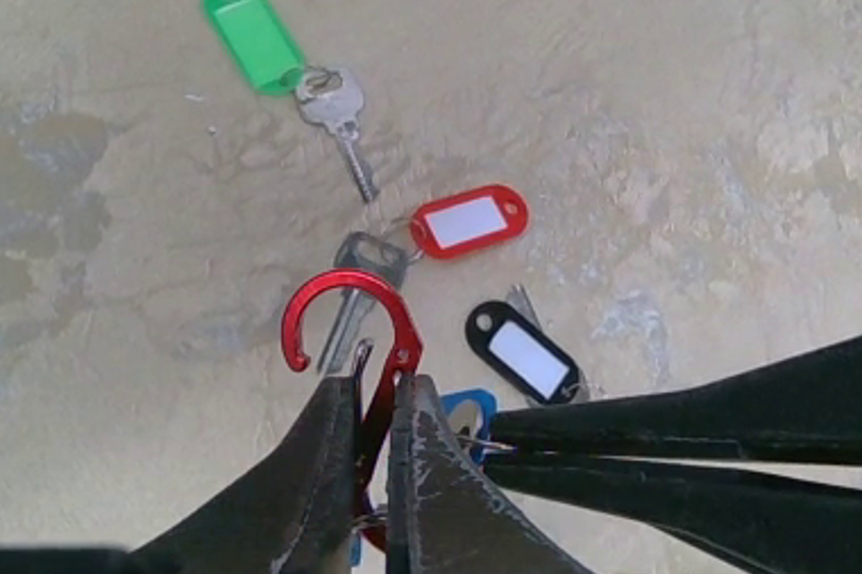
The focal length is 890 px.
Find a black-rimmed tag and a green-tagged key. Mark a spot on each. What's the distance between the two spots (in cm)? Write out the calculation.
Black-rimmed tag: at (504, 341), depth ≈ 31.9 cm
Green-tagged key: at (264, 48), depth ≈ 31.2 cm
Difference in the image plane ≈ 13.5 cm
Depth difference = 31.9 - 31.2 = 0.7 cm
Total distance = √(difference in the image plane² + depth difference²) = √(13.5² + 0.7²) = 13.5 cm
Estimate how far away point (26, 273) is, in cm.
27.0
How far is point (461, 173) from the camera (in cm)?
33.2
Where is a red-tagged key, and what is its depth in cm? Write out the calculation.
Location: (466, 223)
Edges: (460, 193), (478, 249)
Apparent size = √((478 - 460)² + (249 - 193)²) = 59 px
True size ≈ 2.2 cm
Depth = focal length · true size / apparent size = 890 · 2.2 / 59 = 33.2 cm
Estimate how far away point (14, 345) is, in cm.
26.5
